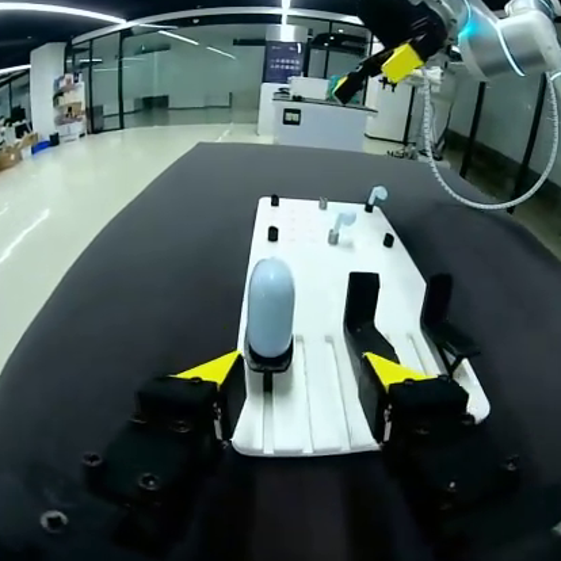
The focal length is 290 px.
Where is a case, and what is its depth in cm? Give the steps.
Pixel: (270, 313)
Edges: (247, 312), (293, 315)
Size in the image = √((293 - 247)² + (315 - 312)²) = 46 px
True size ≈ 2.3 cm
Depth = focal length × true size / size in the image = 290 × 2.3 / 46 = 14.5 cm
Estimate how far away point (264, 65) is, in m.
3.445
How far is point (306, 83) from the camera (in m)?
2.334
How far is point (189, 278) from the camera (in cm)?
22.9
